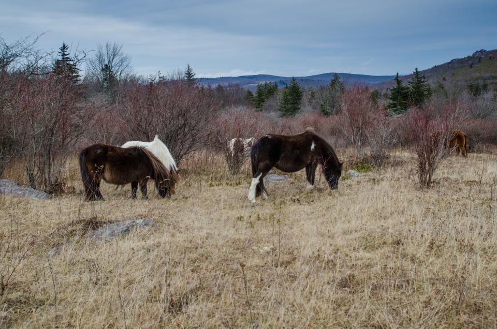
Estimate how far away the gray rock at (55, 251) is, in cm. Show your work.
Endpoints: (48, 253), (62, 248)
Real size ≈ 17.9 cm
Size in pixels = √((62 − 48)² + (253 − 248)²) = 15 px
Focal length ≈ 310 px
Depth = focal length × real size / size in pixels = 310 × 17.9 / 15 = 369.9 cm
